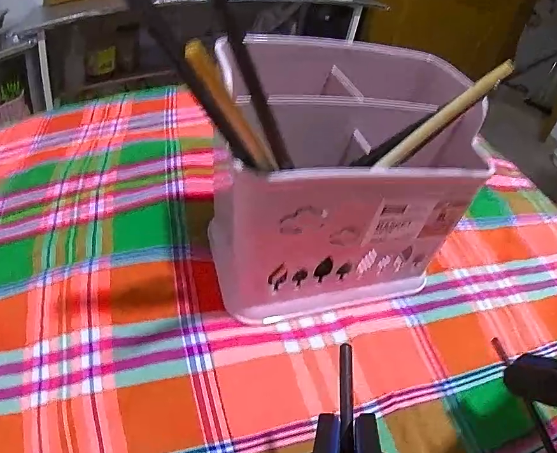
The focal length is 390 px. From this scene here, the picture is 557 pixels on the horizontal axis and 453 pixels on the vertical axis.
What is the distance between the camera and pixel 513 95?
9.914 feet

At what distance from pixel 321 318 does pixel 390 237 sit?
0.220 ft

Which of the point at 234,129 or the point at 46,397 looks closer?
the point at 234,129

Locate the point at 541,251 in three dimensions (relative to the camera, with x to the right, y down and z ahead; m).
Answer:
(0.249, 0.012, 0.315)

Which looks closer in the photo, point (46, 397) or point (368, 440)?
point (368, 440)

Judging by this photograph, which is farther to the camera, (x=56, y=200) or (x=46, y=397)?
(x=56, y=200)

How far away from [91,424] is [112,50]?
142.8 centimetres

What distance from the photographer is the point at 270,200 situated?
174 millimetres

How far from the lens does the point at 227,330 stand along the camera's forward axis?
0.740 ft

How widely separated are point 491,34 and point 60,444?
6.966 ft

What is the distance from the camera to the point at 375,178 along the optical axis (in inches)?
6.98

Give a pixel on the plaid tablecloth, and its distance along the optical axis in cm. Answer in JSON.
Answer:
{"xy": [55, 363], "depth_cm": 19.6}

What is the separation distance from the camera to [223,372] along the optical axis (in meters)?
0.205

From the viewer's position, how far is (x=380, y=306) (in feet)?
0.821

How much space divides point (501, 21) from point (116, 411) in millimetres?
2125

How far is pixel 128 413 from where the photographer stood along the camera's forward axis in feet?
0.595

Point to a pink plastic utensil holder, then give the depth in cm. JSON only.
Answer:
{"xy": [342, 223], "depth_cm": 19.8}

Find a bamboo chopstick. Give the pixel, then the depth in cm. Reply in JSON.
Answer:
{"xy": [450, 111], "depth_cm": 15.8}

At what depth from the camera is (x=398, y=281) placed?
0.260 meters

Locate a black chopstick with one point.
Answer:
[346,382]

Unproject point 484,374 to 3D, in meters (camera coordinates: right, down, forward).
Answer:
(0.134, 0.093, 0.217)
